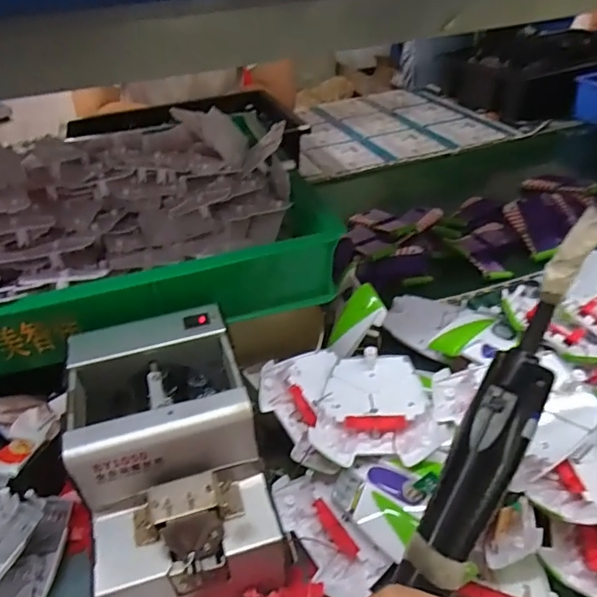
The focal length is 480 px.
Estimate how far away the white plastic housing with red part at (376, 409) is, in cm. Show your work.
Opposite edges: (307, 433), (445, 433)
True span ≈ 11.6 cm
Span in the image = 445 - 307 = 138 px
Depth = focal length · true span / span in the image = 480 · 11.6 / 138 = 40.3 cm
